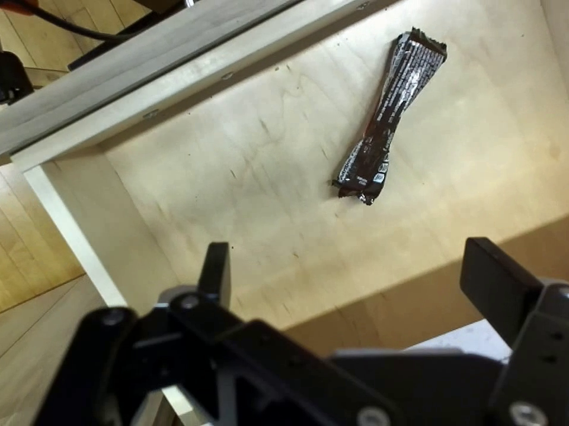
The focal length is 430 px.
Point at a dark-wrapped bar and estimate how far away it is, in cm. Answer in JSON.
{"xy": [386, 121], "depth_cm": 30.5}
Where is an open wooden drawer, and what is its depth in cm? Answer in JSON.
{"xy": [250, 196], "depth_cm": 35.6}
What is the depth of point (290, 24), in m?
0.233
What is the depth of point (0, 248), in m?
1.156
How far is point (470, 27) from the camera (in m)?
0.312
